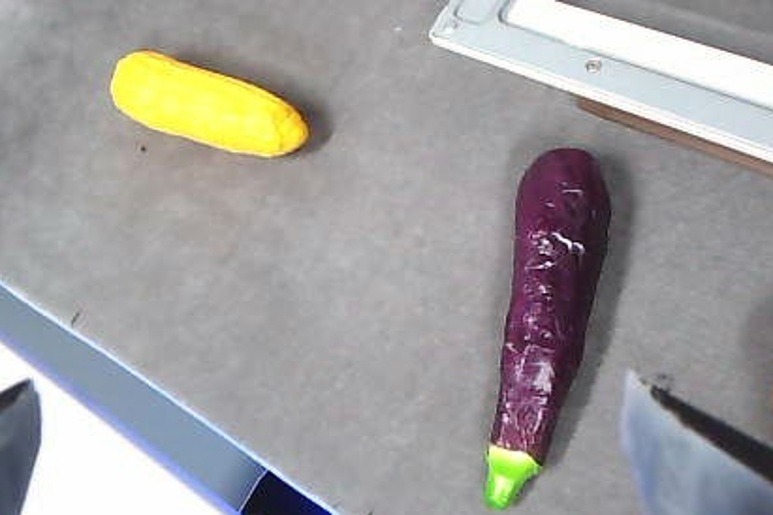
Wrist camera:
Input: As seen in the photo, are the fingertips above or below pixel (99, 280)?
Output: The fingertips appear below pixel (99, 280) in the photo.
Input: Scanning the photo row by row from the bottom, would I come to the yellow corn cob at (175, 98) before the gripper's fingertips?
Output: No.
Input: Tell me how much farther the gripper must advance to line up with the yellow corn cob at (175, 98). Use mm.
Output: Estimated 365 mm.
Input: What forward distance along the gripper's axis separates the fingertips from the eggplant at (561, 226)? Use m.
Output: 0.243 m from the fingertips.
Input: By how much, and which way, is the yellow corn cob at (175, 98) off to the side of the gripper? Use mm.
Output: From here, 95 mm left.
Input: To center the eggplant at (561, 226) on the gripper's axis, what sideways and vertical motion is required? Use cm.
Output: Move the gripper 9.9 cm right and 6.1 cm down.
